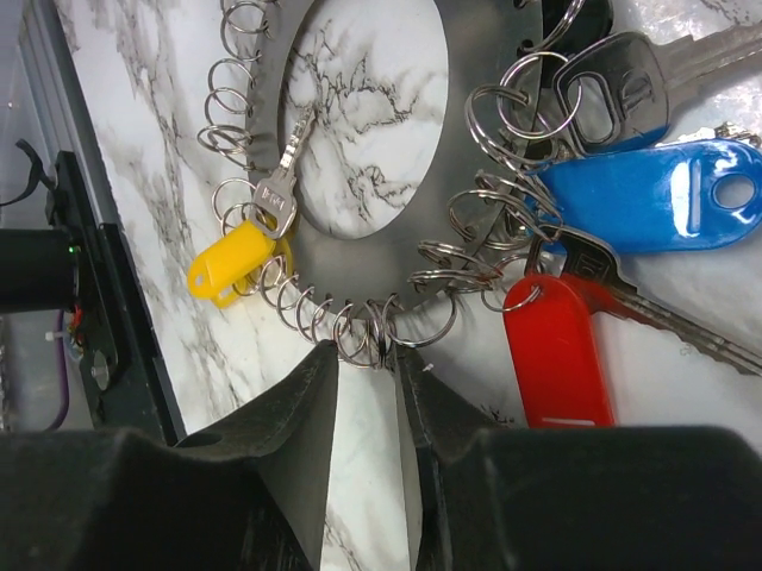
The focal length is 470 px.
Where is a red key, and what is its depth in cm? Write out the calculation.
Position in the image: (554, 358)
Edges: (513, 362), (597, 345)
Span in pixels = sqrt((597 - 513)**2 + (362 - 345)**2) = 86 px
True span ~ 2.0 cm
Distance from the camera = focal length * true span / span in pixels = 470 * 2.0 / 86 = 10.9 cm
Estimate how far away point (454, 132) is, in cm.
13.2
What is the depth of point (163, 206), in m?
0.272
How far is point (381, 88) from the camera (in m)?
0.153
